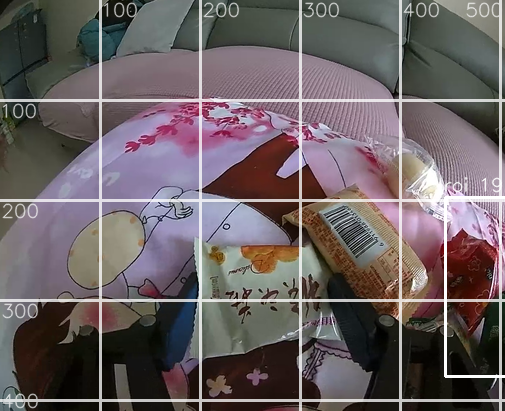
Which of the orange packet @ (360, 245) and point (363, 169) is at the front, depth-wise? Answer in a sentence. Of point (363, 169) and the orange packet @ (360, 245), the one nearer the lens is the orange packet @ (360, 245).
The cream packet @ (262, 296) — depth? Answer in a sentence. The distance from the camera to the cream packet @ (262, 296) is 10.2 centimeters.
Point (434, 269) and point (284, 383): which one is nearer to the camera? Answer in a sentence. Of point (434, 269) and point (284, 383), the camera is closer to point (284, 383).
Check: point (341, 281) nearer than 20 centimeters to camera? Yep
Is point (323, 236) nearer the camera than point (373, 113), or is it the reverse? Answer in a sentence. Between point (323, 236) and point (373, 113), the one more in the foreground is point (323, 236).
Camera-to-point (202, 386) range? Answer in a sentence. The photo places point (202, 386) at a depth of 8.7 centimeters.
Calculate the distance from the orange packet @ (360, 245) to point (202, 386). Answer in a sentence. The distance from the orange packet @ (360, 245) to point (202, 386) is 11.4 centimeters.
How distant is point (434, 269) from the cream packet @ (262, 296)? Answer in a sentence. In the real scene, the cream packet @ (262, 296) and point (434, 269) are separated by 14.7 centimeters, point to point.
